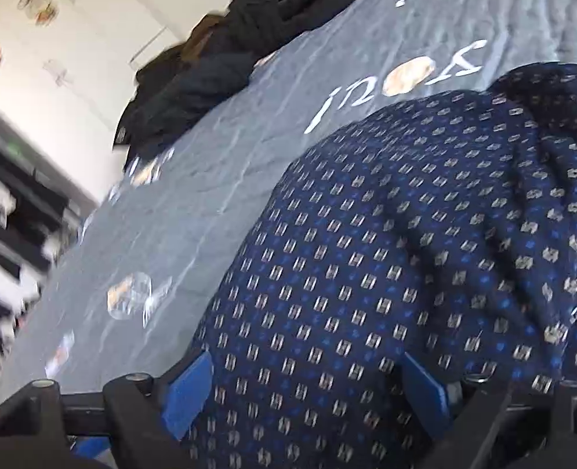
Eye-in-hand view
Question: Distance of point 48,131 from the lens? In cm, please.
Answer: 189.9cm

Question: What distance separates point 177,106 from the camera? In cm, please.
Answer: 78.2cm

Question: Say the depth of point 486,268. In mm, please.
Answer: 156mm

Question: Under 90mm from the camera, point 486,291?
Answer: no

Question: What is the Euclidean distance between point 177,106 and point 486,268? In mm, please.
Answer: 737mm

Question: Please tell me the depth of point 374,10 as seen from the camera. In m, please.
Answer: 0.618m

